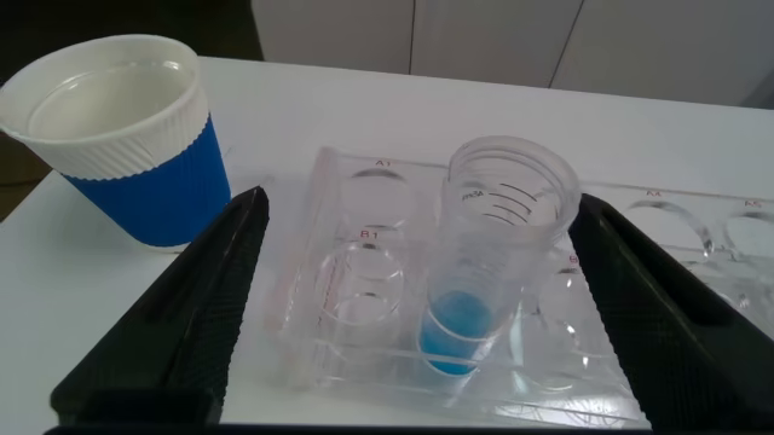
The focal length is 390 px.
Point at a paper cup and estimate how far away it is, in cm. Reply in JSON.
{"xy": [121, 133], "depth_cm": 14.7}
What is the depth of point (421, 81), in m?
0.314
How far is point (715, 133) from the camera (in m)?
0.277
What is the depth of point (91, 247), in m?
0.220
